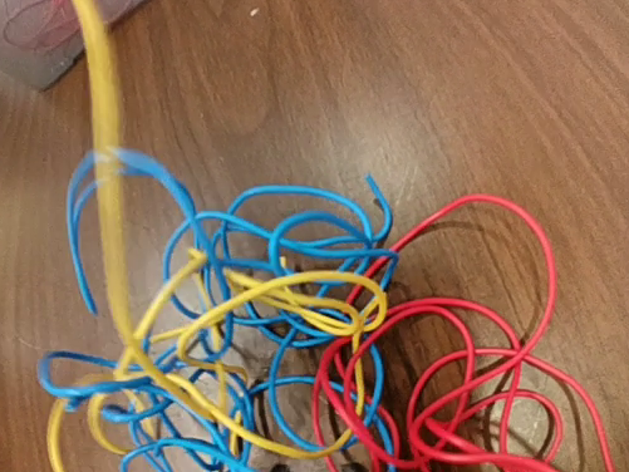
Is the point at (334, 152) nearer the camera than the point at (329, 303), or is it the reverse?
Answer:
The point at (329, 303)
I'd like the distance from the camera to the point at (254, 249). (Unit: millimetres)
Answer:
149 mm
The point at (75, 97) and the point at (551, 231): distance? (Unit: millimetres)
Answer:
256 mm
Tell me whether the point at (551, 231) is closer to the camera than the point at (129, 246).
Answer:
Yes
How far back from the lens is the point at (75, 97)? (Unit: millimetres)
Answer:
223 mm
